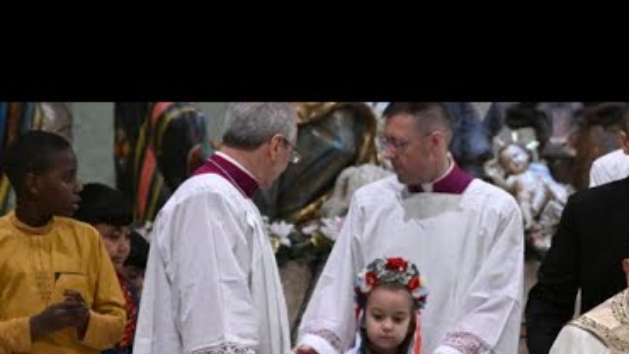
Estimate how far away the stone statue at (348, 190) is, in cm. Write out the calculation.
Opposite edges: (324, 215), (382, 165)
True size: about 35.9 cm
Size in pixels = sqrt((382 - 324)^2 + (215 - 165)^2) = 77 px
Focal length: about 4200 px
Distance = focal length * true size / size in pixels = 4200 * 35.9 / 77 = 1958.2 cm
